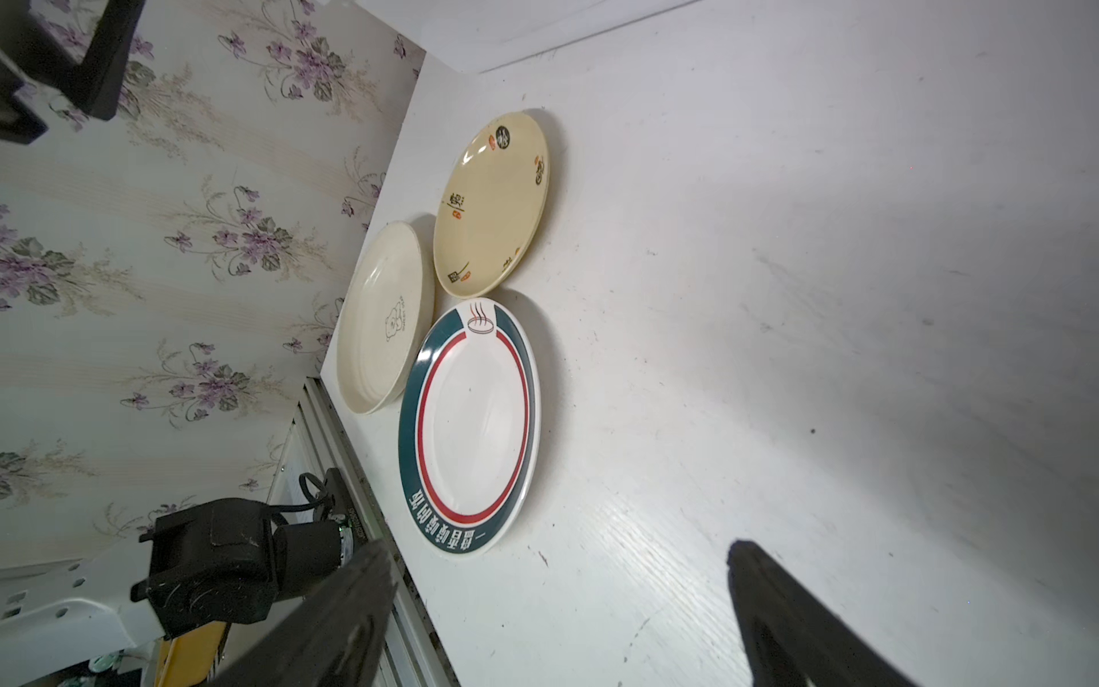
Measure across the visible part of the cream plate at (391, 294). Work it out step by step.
Real size ~ 19.5 cm
Edges: (350, 408), (416, 235)
Size in the image = sqrt((416 - 350)**2 + (408 - 235)**2) = 185 px
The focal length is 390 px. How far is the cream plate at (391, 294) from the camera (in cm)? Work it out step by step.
Depth = focal length * real size / size in the image = 390 * 19.5 / 185 = 41.1 cm
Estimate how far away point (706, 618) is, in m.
0.173
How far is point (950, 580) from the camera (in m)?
0.127
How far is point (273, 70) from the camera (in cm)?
49.1
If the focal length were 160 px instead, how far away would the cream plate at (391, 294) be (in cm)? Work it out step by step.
Depth = focal length * real size / size in the image = 160 * 19.5 / 185 = 16.9 cm
